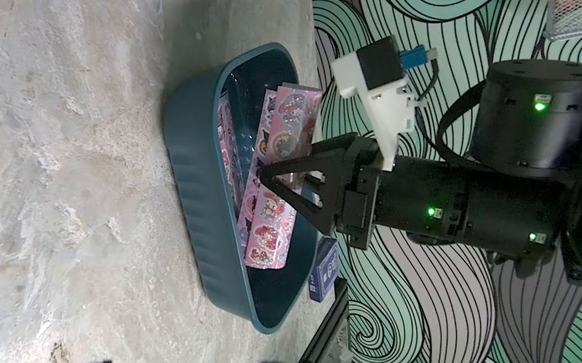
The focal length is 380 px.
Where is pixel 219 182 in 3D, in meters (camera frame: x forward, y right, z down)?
(0.296, -0.057, 0.001)

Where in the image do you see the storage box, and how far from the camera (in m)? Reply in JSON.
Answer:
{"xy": [193, 195], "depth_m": 0.318}

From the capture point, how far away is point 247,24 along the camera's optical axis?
43.7 cm

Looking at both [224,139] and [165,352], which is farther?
[224,139]

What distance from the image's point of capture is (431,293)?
764 millimetres

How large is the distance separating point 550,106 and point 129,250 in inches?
11.59

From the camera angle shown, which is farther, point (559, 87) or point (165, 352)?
point (165, 352)

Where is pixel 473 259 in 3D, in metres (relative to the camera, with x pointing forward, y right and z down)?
(0.720, 0.277, 0.115)

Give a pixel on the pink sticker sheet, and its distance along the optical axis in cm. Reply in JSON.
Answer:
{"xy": [283, 147], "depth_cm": 38.5}

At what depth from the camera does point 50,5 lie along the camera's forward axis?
20.8 centimetres

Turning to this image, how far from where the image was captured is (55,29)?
0.700 feet

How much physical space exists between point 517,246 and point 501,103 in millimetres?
95

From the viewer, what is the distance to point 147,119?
29.4 cm

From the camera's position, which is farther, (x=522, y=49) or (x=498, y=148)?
(x=522, y=49)

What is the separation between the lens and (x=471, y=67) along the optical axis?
2.094ft

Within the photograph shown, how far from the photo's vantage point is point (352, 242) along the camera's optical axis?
344 millimetres

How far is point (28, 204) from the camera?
0.661 ft

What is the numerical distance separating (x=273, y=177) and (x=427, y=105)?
39.0 cm

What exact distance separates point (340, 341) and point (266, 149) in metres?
0.500
